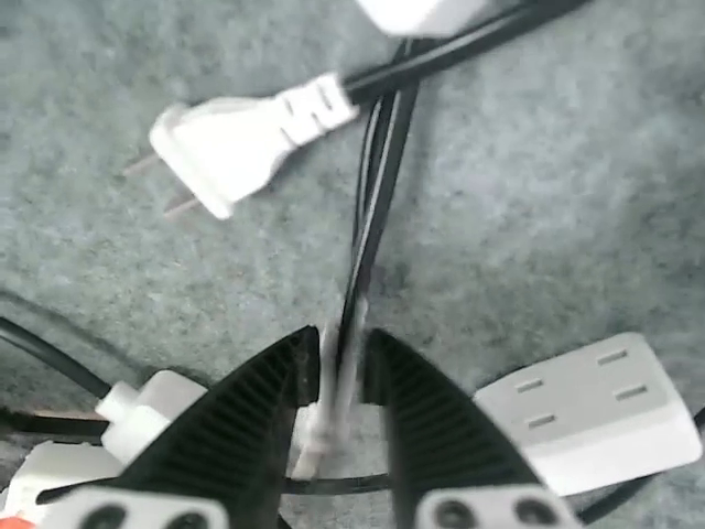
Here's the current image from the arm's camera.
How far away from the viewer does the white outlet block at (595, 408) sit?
The depth is 12.0 centimetres.
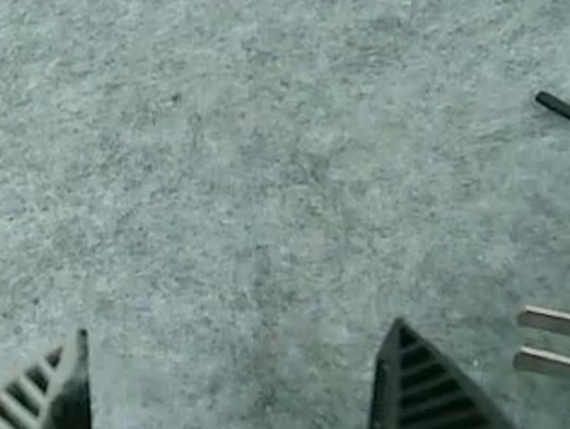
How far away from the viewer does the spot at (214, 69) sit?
The depth is 23.2 centimetres.
